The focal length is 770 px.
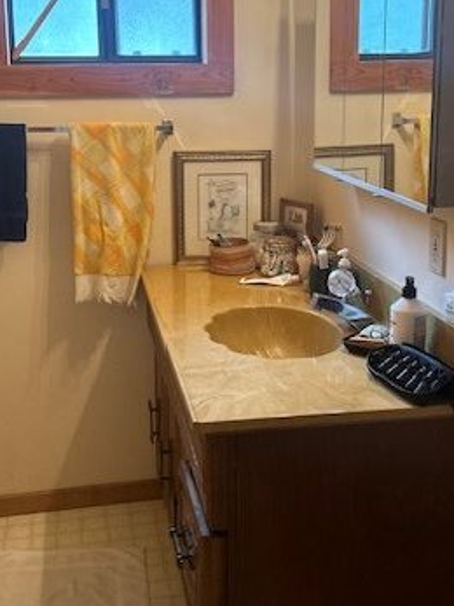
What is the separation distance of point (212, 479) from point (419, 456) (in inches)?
16.0

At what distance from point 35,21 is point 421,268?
144cm

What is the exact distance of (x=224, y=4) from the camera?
2369mm

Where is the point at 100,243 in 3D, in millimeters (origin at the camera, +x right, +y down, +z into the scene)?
(-399, -189, 2439)

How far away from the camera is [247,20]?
2418 millimetres

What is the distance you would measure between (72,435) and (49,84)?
1.17 m

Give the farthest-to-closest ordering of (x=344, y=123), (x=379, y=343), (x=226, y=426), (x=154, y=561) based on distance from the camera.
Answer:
(x=154, y=561) > (x=344, y=123) > (x=379, y=343) > (x=226, y=426)

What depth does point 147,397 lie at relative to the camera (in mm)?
2701

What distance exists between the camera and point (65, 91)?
2.35 m

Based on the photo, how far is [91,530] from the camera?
264cm

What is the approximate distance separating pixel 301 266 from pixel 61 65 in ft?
3.17

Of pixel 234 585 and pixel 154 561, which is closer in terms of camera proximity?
pixel 234 585

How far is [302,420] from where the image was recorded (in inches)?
57.2

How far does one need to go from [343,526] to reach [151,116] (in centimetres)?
144

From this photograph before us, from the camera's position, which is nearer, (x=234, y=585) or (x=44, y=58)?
(x=234, y=585)

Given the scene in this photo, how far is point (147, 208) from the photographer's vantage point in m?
2.44

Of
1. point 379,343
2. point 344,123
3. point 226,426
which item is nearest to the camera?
point 226,426

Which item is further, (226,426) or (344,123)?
(344,123)

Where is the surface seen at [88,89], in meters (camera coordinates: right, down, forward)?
(-0.43, -0.66, 2.37)

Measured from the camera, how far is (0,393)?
2600mm

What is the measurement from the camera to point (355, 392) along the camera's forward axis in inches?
61.0

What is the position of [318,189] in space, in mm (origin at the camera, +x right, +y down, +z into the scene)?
(300, -372, 2507)

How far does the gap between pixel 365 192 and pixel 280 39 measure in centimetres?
72
